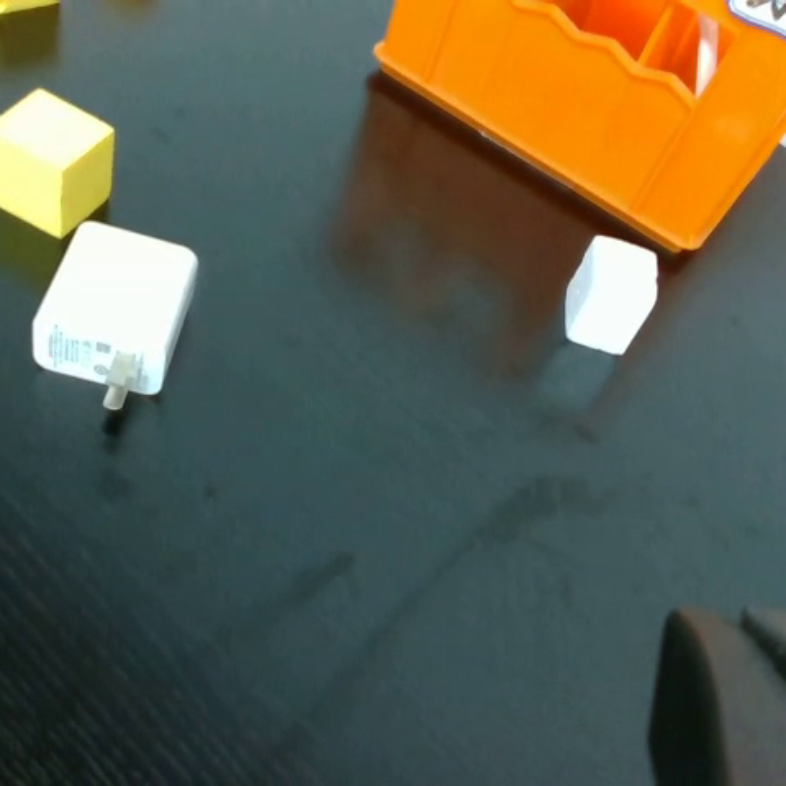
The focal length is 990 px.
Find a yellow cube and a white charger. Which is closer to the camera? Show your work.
Yellow cube: at (48, 151), depth ≈ 37.0 cm
White charger: at (105, 328), depth ≈ 33.6 cm
Compare the depths: 33.6 < 37.0
Answer: white charger
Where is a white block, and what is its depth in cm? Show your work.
Pixel: (611, 293)
Edge pixels: (594, 347), (628, 245)
Apparent size = √((628 − 594)² + (347 − 245)²) = 108 px
True size ≈ 4.6 cm
Distance from the camera = focal length × true size / apparent size = 990 × 4.6 / 108 = 42.2 cm
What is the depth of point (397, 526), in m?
0.34
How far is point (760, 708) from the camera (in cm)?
9.2
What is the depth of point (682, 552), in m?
0.36
